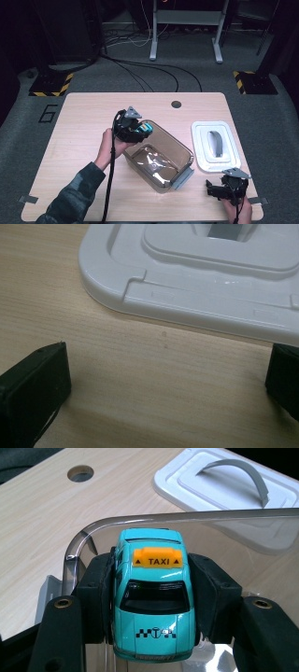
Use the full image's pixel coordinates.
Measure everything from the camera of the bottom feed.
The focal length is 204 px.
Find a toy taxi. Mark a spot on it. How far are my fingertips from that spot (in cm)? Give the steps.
Where the fingertips would meet: at (150, 573), depth ≈ 11.4 cm
Toy taxi: at (152, 606), depth ≈ 8.4 cm
Forward = object depth − fingertip depth = 8.4 − 11.4 = -3.0 cm
Right of the fingertips ≈ -0.2 cm
Down from the fingertips ≈ 1.2 cm
Straight-line distance = √(forward² + right² + down²) = √((-3.0)² + (-0.2)² + 1.2²) = 3.2 cm
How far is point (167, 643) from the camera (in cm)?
8.1
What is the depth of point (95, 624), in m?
0.075
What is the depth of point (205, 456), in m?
0.397
